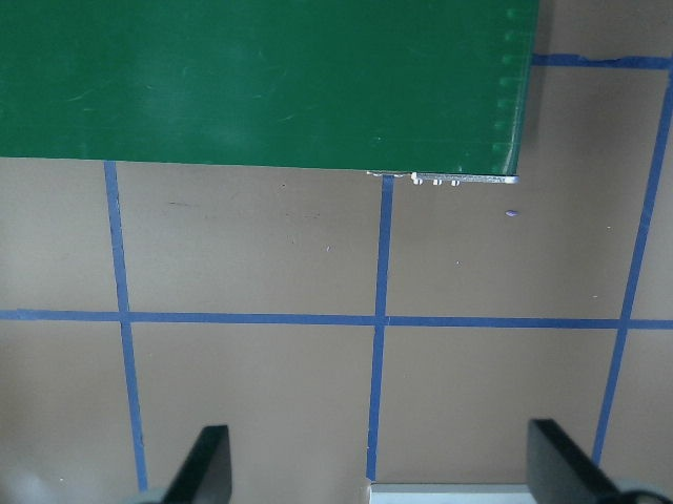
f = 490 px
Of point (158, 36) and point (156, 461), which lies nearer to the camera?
point (158, 36)
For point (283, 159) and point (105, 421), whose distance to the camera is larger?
point (105, 421)
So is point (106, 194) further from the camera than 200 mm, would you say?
yes
